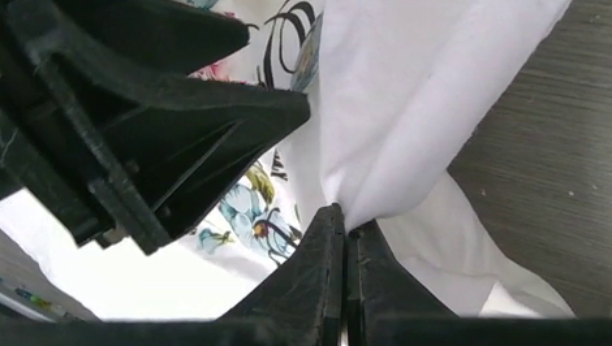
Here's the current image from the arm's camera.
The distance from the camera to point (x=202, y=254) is 16.0 inches.
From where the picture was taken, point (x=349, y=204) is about 5.4 inches away.
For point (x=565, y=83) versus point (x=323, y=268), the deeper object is point (x=565, y=83).
